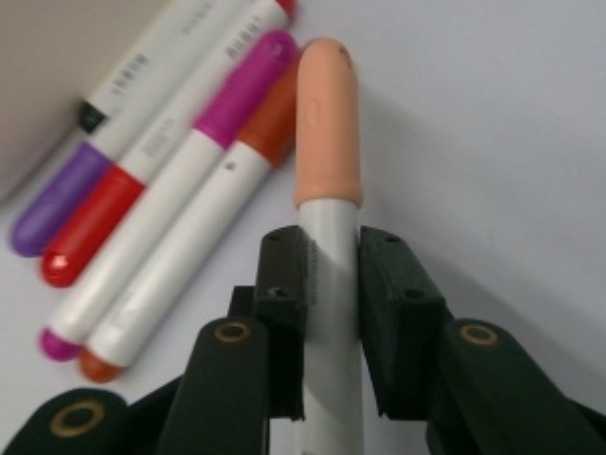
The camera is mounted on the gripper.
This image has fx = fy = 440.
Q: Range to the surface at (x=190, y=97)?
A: Approximately 0.150 m.
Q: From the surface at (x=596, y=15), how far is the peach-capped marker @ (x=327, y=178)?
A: My estimate is 0.114 m.
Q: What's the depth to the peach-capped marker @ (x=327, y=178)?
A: It's about 0.097 m away.
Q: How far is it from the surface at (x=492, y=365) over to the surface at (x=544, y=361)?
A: The distance is about 0.069 m.
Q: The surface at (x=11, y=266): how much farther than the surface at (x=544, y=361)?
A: Around 0.042 m deeper.
